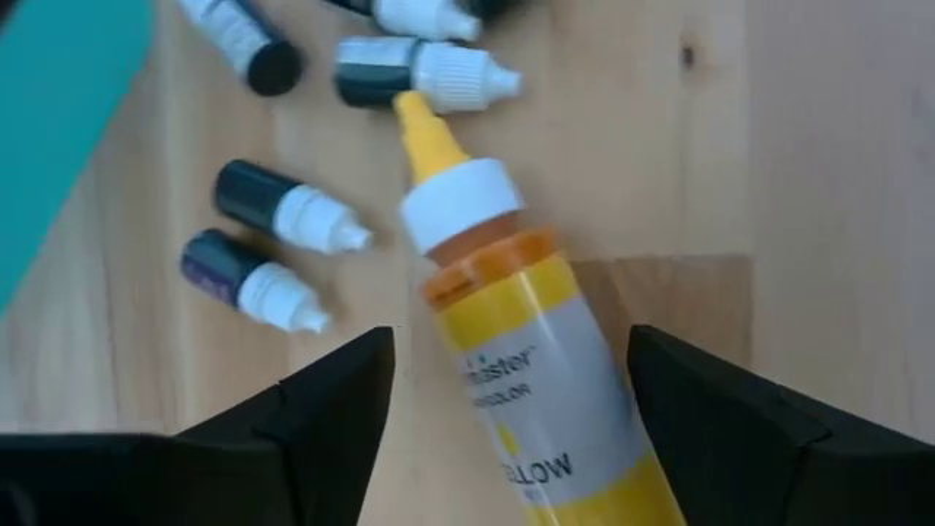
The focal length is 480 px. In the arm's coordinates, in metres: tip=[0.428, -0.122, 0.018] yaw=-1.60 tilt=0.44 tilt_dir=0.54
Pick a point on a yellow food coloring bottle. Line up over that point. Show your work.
Yellow food coloring bottle: pixel (533, 387)
Going straight down, the gripper lands at: (514, 349)
Offset right in the image ≈ 0.006 m
Offset up in the image ≈ -0.006 m
Image right, in the arm's axes = (cos(yaw), sin(yaw)) = (cos(-1.60), sin(-1.60)) = (-0.029, -1.000)
Image up, in the arm's axes = (-sin(yaw), cos(yaw)) = (1.000, -0.029)
Move = offset right × image right + offset up × image up = 0.006 × (-0.029, -1.000) + (-0.006) × (1.000, -0.029) = (-0.006, -0.006) m
Goal = tip + move = (0.428, -0.122) + (-0.006, -0.006) = (0.422, -0.128) m
Length of the move = √((-0.006)² + (-0.006)²) = 0.008 m
Lined up before the move (within 0.02 m)? 0.008 < 0.02, so yes
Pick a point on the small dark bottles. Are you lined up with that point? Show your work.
Small dark bottles: pixel (278, 205)
Going straight down, the gripper lands at: (514, 349)
Offset right in the image ≈ -0.066 m
Offset up in the image ≈ 0.037 m
Image right, in the arm's axes = (cos(yaw), sin(yaw)) = (cos(-1.60), sin(-1.60)) = (-0.029, -1.000)
Image up, in the arm's axes = (-sin(yaw), cos(yaw)) = (1.000, -0.029)
Move = offset right × image right + offset up × image up = -0.066 × (-0.029, -1.000) + 0.037 × (1.000, -0.029) = (0.039, 0.065) m
Goal = tip + move = (0.428, -0.122) + (0.039, 0.065) = (0.467, -0.057) m
Length of the move = √(0.039² + 0.065²) = 0.076 m
Lined up (within 0.02 m)? 0.076 ≥ 0.02, so no
